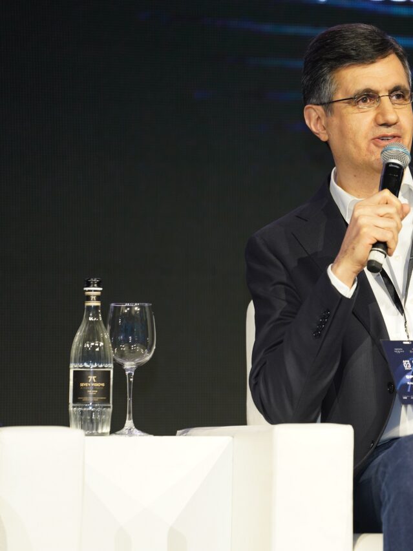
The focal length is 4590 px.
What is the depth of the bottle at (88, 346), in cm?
776.0
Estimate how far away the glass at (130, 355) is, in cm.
782.0
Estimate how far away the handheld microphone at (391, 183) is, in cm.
774.0
